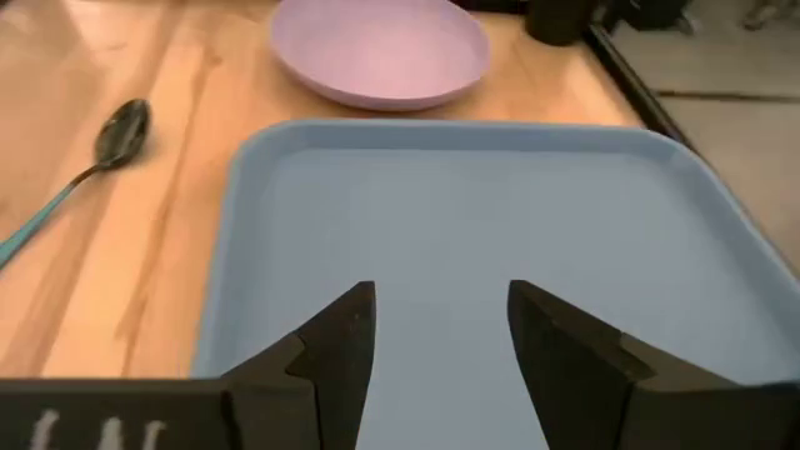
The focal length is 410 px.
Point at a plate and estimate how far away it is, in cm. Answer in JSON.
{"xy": [380, 50], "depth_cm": 46.1}
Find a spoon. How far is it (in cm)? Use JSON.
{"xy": [123, 134], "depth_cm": 31.9}
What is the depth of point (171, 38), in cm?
43.4
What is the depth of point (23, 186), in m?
0.300
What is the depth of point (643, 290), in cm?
29.7
